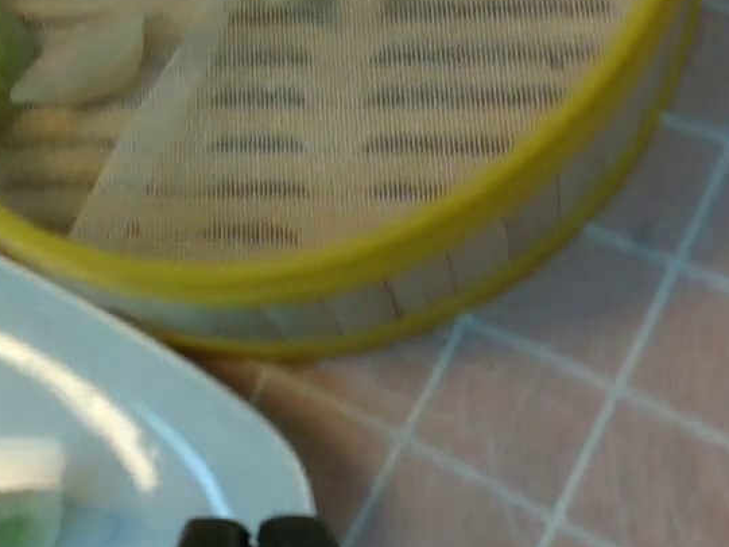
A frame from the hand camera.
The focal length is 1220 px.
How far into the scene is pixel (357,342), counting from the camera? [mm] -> 363 mm
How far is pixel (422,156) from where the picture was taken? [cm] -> 35.4 cm
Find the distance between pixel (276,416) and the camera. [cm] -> 37.0 cm
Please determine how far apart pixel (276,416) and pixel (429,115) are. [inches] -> 4.0 in
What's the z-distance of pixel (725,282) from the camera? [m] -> 0.361 m
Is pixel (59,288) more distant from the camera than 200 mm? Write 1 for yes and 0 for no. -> 1
